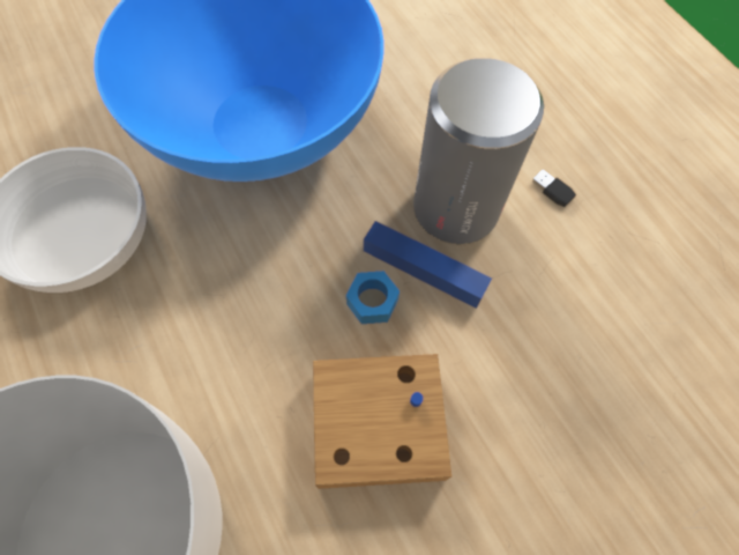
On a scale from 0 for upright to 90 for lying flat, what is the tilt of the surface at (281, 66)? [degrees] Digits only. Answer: 54
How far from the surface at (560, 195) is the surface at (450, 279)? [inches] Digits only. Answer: 5
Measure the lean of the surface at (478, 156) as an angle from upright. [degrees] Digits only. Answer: 0
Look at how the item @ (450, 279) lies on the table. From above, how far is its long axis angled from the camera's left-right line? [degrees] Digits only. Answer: 29
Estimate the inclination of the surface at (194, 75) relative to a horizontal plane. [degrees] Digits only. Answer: 40
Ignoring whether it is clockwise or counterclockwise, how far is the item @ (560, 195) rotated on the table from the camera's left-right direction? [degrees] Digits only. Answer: 46
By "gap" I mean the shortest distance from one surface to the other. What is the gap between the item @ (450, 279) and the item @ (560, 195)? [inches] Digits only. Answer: 4
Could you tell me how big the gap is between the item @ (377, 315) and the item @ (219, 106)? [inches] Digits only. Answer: 3
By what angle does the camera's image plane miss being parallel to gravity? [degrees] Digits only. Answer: 66
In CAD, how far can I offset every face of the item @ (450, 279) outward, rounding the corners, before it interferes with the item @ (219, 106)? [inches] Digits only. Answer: 2
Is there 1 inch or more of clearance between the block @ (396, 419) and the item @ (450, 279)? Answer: Yep
